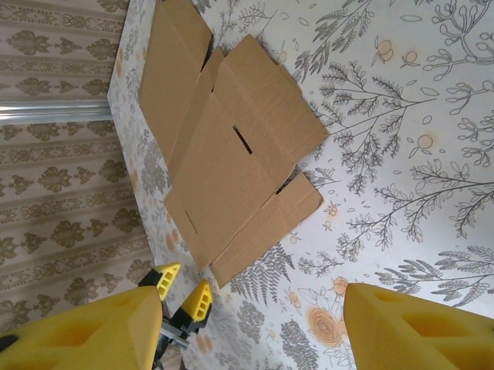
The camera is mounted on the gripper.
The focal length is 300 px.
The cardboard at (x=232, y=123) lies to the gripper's left.
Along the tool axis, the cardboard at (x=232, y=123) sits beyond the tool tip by 262 mm.
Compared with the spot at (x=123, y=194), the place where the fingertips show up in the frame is lower.
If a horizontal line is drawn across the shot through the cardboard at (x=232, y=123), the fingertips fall below it.
